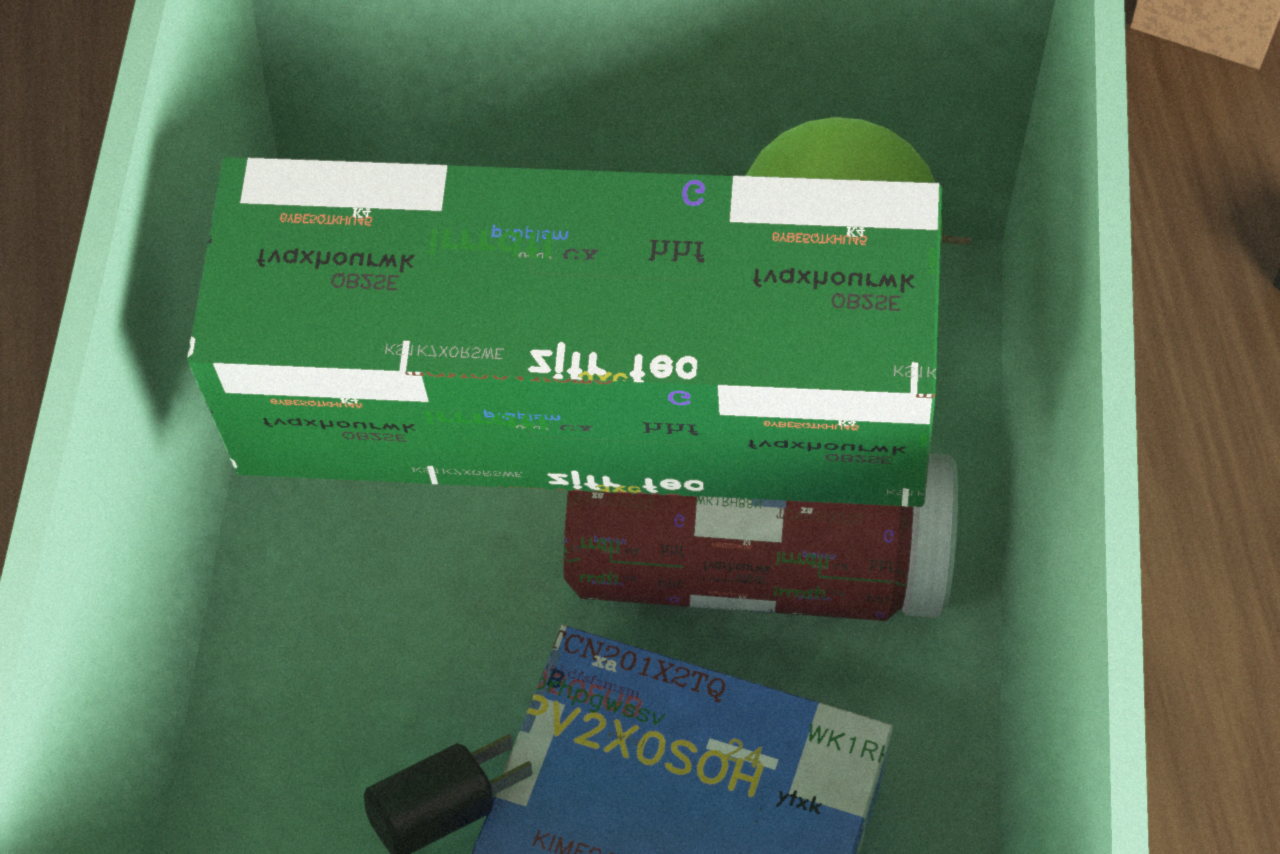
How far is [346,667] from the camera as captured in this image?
92.3 cm

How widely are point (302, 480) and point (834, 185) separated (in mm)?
285

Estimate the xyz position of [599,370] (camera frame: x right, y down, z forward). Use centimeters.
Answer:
(-1.1, -1.6, 73.8)

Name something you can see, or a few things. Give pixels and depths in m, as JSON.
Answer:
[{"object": "plug", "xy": [437, 796], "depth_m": 0.828}]

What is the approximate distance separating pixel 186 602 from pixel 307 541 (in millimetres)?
64

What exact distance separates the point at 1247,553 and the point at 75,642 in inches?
17.14

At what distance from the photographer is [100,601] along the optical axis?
30.34 inches

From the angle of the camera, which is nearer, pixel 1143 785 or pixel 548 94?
pixel 1143 785

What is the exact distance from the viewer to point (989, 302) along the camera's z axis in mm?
1010

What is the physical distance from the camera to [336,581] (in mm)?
941

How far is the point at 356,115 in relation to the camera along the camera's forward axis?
3.249 feet

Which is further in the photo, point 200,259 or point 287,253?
point 200,259

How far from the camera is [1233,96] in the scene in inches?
42.08

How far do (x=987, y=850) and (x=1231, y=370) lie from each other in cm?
22.4

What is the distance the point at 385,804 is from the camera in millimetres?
826

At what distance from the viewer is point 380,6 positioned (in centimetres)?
93.7

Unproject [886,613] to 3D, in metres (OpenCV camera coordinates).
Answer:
(0.085, 0.064, 0.905)

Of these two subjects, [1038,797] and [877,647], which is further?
[877,647]
